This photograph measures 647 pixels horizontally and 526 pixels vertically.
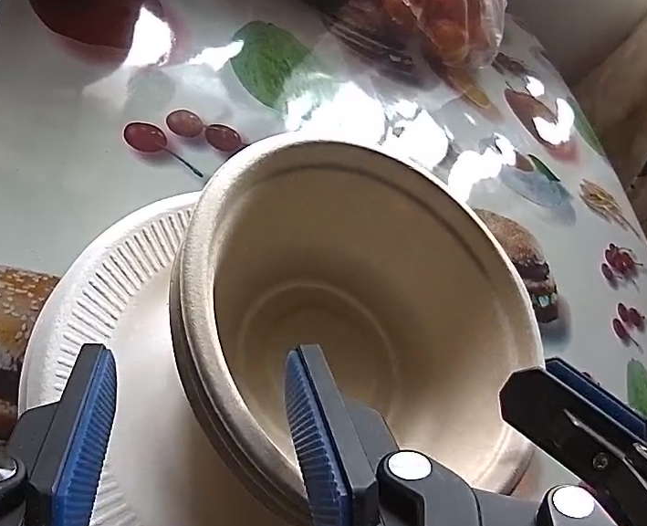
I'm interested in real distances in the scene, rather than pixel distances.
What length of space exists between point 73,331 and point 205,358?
0.06 meters

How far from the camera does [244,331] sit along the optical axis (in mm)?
186

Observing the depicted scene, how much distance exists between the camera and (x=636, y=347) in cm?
42.4

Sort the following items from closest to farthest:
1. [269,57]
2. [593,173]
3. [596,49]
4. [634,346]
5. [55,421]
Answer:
[55,421], [269,57], [634,346], [593,173], [596,49]

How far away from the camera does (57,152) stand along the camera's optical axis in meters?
0.21

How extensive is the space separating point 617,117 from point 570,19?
17.4 centimetres

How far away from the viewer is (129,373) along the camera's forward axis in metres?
0.17

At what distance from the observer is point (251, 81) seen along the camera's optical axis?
0.31 metres

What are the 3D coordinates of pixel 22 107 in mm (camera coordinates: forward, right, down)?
(214, -130, -68)

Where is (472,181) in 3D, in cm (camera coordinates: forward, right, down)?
(39.1, 10.8, -5.6)

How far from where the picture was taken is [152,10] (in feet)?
0.98

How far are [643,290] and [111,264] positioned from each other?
488 mm

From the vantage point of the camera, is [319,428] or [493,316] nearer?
[319,428]

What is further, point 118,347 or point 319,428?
point 118,347

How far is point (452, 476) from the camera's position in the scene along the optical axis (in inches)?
3.27

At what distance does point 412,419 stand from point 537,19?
2.482ft

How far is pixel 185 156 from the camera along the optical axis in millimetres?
253

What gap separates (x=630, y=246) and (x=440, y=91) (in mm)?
254

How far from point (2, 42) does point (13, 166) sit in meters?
0.08

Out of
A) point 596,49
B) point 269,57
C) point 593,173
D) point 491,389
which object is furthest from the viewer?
point 596,49

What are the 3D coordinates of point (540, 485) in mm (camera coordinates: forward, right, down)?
(279, 125, 122)

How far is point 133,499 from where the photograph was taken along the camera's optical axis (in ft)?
0.48

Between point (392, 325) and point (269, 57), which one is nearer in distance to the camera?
point (392, 325)
